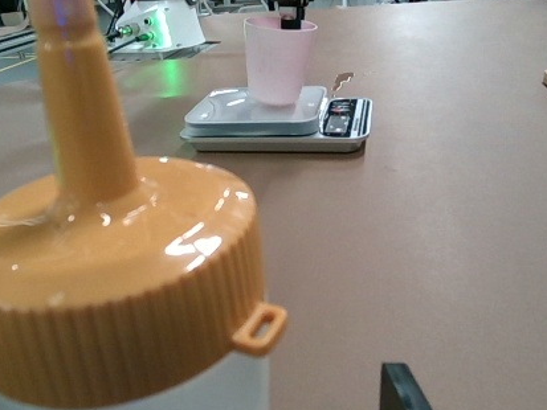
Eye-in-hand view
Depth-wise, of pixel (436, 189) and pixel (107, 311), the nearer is pixel (107, 311).
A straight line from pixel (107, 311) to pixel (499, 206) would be 39.3 centimeters long.
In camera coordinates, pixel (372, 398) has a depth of 24.8 centimeters.
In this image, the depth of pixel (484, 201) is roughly 41.4 centimeters.
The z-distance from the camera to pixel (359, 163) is 50.0 centimeters.
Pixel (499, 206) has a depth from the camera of 40.6 centimeters.
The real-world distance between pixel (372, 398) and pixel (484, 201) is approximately 22.8 centimeters.
